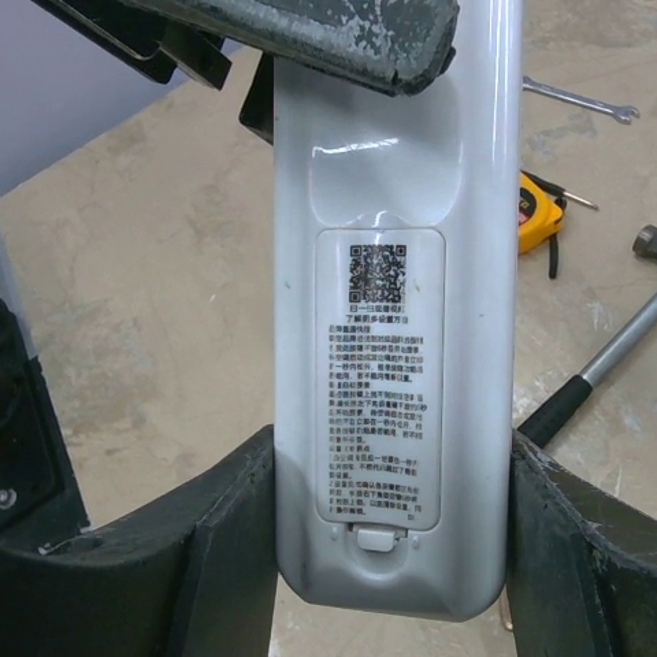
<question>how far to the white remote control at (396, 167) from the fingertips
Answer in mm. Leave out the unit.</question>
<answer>70</answer>
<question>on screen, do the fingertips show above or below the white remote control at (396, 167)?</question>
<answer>below</answer>
